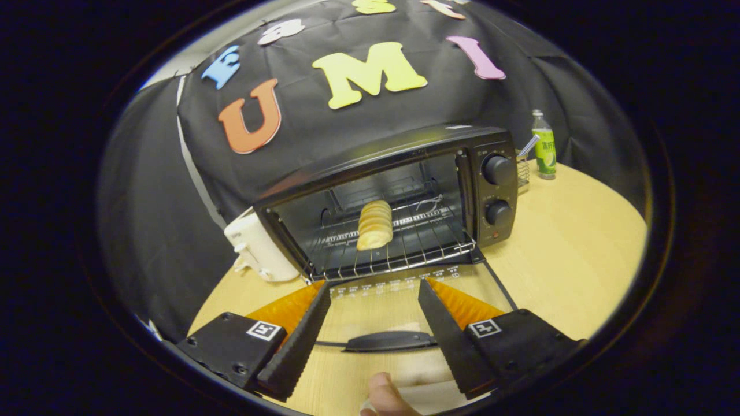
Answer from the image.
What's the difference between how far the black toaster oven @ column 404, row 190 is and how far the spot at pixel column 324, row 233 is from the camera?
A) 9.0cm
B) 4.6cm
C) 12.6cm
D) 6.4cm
D) 6.4cm
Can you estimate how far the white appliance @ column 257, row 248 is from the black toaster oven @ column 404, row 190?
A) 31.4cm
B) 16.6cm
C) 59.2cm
A) 31.4cm
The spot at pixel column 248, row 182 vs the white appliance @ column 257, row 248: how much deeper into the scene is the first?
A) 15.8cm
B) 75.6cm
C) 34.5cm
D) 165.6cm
C) 34.5cm
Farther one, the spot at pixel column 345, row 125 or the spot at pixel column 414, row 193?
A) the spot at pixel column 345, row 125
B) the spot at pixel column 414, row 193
A) the spot at pixel column 345, row 125
